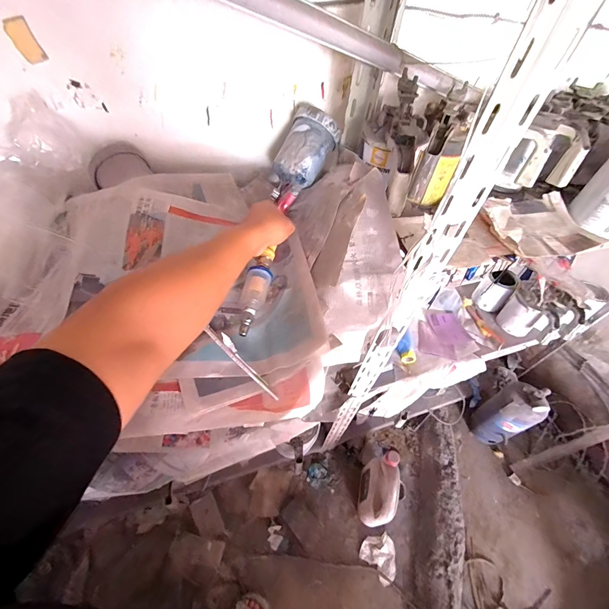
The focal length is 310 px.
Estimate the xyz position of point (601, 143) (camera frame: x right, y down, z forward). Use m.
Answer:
(0.682, -0.370, 0.706)

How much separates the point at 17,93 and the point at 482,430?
1.718 meters

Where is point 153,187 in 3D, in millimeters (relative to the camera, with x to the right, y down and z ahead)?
(-253, -196, 514)

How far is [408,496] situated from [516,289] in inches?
35.95

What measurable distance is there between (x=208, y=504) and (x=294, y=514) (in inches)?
13.38

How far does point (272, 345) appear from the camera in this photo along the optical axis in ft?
1.406

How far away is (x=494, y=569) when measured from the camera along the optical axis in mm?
1115

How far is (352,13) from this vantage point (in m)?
0.531

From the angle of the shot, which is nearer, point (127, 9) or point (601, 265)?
point (127, 9)

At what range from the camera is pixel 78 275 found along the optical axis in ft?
1.487

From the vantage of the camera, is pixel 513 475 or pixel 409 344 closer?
pixel 409 344

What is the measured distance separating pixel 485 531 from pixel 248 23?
1.697 m

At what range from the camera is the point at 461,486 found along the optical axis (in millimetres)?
1257

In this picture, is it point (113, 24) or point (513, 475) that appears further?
point (513, 475)

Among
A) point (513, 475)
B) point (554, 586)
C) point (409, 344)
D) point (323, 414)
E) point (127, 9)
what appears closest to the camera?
point (127, 9)

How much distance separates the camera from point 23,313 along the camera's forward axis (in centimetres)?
42.8

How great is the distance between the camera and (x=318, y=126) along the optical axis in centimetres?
56.4

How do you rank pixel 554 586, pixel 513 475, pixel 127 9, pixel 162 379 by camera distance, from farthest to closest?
pixel 513 475, pixel 554 586, pixel 127 9, pixel 162 379

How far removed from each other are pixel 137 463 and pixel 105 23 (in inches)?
33.39

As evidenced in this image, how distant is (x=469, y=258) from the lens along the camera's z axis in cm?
52.7

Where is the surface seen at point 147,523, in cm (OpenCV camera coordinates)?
(-55.3, 77.4, 108.4)

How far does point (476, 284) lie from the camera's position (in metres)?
1.172

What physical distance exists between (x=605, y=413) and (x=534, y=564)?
650mm
